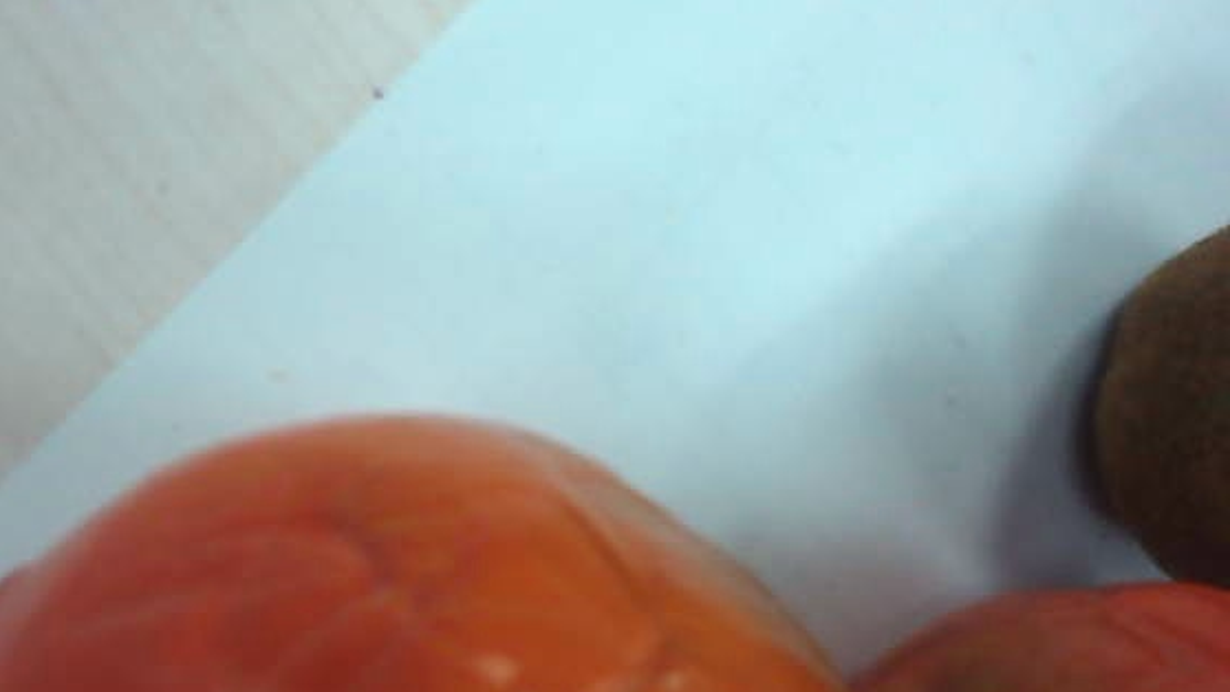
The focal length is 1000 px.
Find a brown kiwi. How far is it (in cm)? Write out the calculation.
Position in the image: (1173, 404)
Edge pixels: (1158, 269), (1158, 565)
Span in the image = 565 - 269 = 296 px
True span ~ 4.2 cm
Depth = focal length * true span / span in the image = 1000 * 4.2 / 296 = 14.2 cm
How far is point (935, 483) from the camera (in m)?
0.15
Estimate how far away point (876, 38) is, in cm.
13.9
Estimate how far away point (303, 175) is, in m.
0.11
